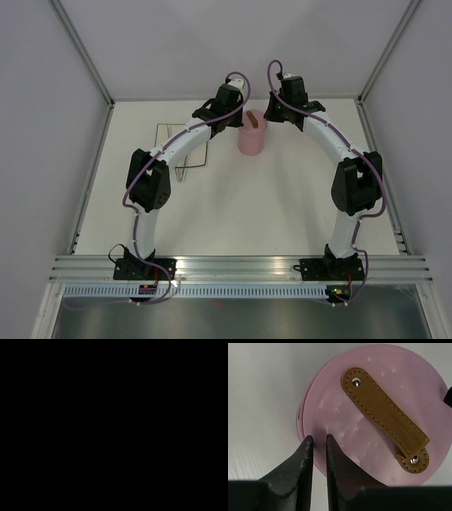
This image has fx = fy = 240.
**From the camera, how far is pixel 419,394?**
I'd say 0.16m.

**Between the brown handle at 384,418 and pixel 249,452, what's closest to the camera?**
The brown handle at 384,418 sits closer.

**At what distance from the camera does pixel 271,449 appear?**
I'd say 0.29m.

**Which is more close to camera, pixel 404,473 or pixel 293,472?**
Closer: pixel 293,472

**Find the distance between the brown handle at 384,418 and pixel 419,394.**
Looks like 0.03m.

**Find the depth of pixel 350,446.**
I'd estimate 0.15m.

**How long would a straight line from pixel 249,452 to pixel 271,449 be?**
Estimated: 0.03m.

**camera to pixel 446,440 distance pls**
About 0.16m from the camera.

